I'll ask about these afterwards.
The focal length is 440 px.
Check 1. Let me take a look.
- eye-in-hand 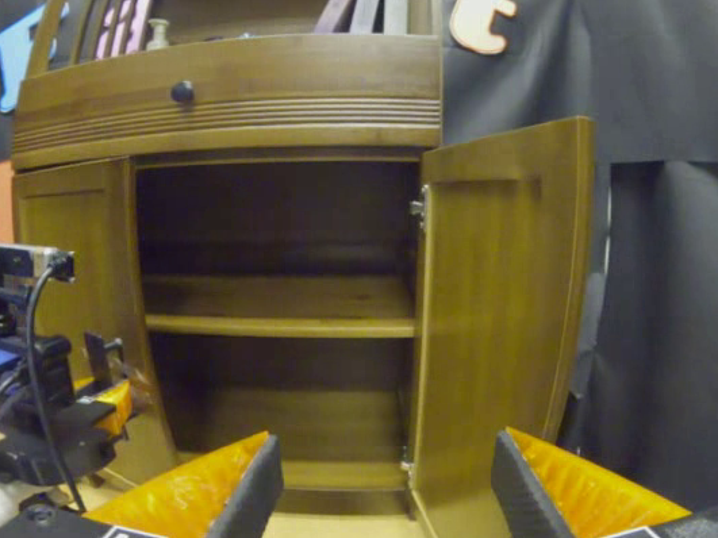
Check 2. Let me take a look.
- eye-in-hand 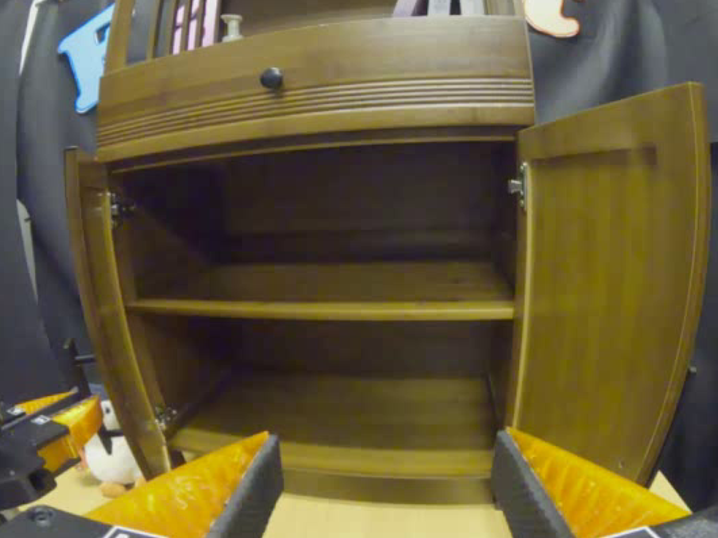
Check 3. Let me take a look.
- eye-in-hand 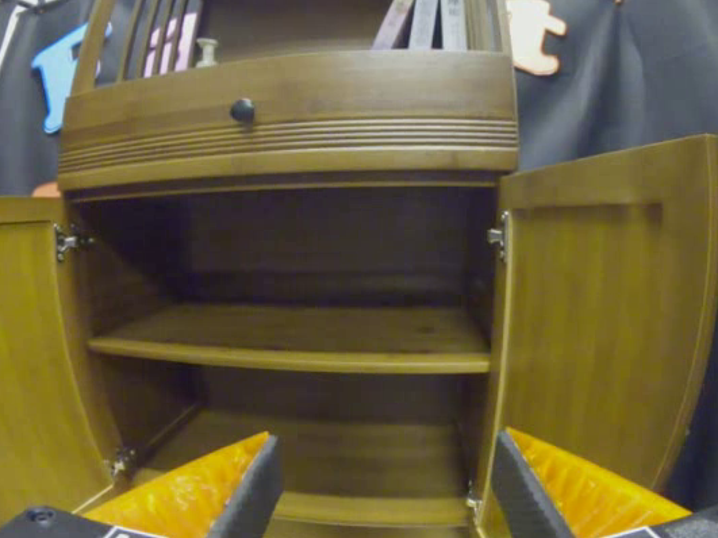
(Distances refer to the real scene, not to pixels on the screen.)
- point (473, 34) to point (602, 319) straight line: 0.541 meters
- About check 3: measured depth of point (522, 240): 0.374 meters
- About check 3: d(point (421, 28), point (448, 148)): 0.370 meters
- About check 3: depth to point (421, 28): 0.603 meters
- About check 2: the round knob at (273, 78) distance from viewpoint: 0.427 meters
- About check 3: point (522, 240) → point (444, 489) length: 0.464 meters
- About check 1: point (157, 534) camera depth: 0.078 meters
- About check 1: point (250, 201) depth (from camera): 0.790 meters
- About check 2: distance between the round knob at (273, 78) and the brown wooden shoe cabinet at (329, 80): 0.061 meters
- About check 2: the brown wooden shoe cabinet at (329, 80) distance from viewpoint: 0.430 meters
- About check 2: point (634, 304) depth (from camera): 0.222 meters
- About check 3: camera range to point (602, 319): 0.236 meters
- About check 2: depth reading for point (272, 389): 0.829 meters
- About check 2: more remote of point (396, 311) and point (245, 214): Point (245, 214)
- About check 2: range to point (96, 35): 0.826 meters
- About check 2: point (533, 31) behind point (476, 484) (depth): 0.265 meters
